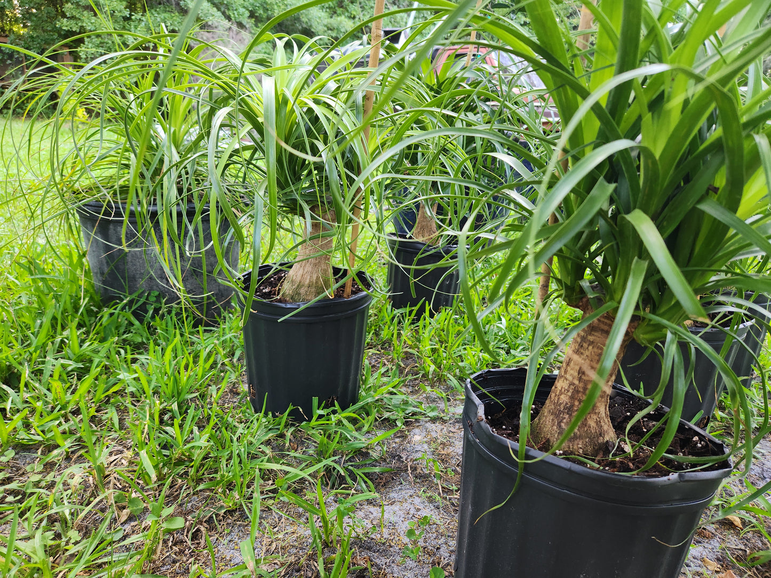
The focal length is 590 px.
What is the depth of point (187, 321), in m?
1.529
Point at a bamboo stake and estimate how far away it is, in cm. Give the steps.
Position in the image: (563, 162)
Endpoints: (537, 312), (590, 0)
Span in pixels = sqrt((590 - 537)**2 + (312 - 0)**2) = 316 px
Physical span ~ 39.2 cm
Depth = focal length * physical span / span in pixels = 590 * 39.2 / 316 = 73.2 cm
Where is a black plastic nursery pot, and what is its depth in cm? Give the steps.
Position in the image: (304, 351)
Endpoints: (254, 409), (367, 280)
Span in pixels = sqrt((367 - 254)**2 + (409 - 280)**2) = 171 px
Physical span ~ 33.4 cm
Depth = focal length * physical span / span in pixels = 590 * 33.4 / 171 = 115.2 cm
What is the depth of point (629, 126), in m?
0.606
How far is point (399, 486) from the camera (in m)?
1.053
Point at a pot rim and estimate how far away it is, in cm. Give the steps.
Position in the image: (579, 467)
Endpoints: (468, 398), (725, 476)
Span in pixels = sqrt((725 - 468)**2 + (476 - 398)**2) = 269 px
Physical span ~ 28.7 cm
Depth = focal length * physical span / span in pixels = 590 * 28.7 / 269 = 62.9 cm
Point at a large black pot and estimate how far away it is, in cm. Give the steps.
Position in the image: (151, 259)
Endpoints: (83, 234), (233, 288)
Span in pixels = sqrt((233 - 83)**2 + (288 - 234)**2) = 159 px
Physical span ~ 39.6 cm
Depth = focal length * physical span / span in pixels = 590 * 39.6 / 159 = 146.9 cm
